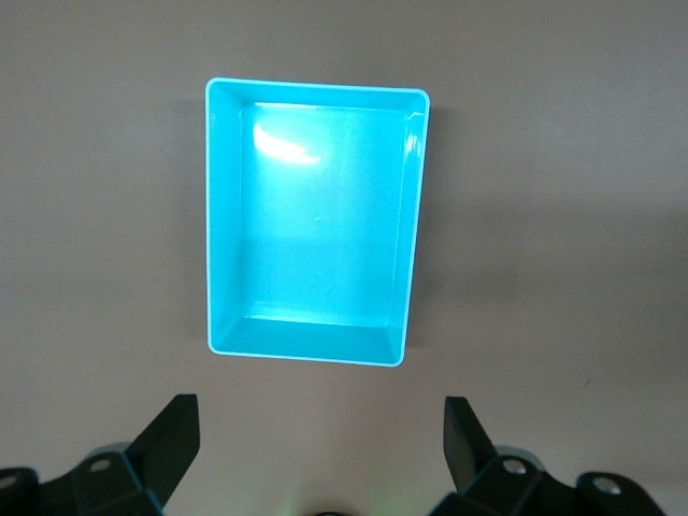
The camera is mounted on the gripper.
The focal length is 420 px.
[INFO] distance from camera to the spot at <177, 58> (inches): 21.0
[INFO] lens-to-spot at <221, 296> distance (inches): 20.9
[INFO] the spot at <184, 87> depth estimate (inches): 21.3
